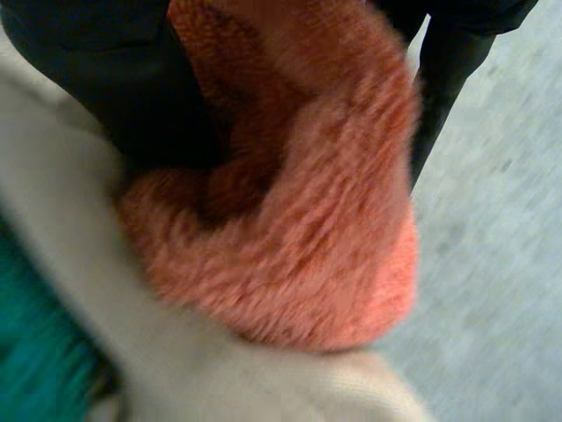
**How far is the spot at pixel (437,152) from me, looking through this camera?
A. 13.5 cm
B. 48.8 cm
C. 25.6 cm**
B

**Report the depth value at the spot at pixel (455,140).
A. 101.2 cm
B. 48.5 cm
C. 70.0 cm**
B

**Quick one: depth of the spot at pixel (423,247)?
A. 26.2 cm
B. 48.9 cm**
B

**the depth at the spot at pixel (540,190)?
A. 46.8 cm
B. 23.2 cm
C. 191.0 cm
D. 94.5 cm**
A

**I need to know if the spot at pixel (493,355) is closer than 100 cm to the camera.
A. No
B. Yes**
B

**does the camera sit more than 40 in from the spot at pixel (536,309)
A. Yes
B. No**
B

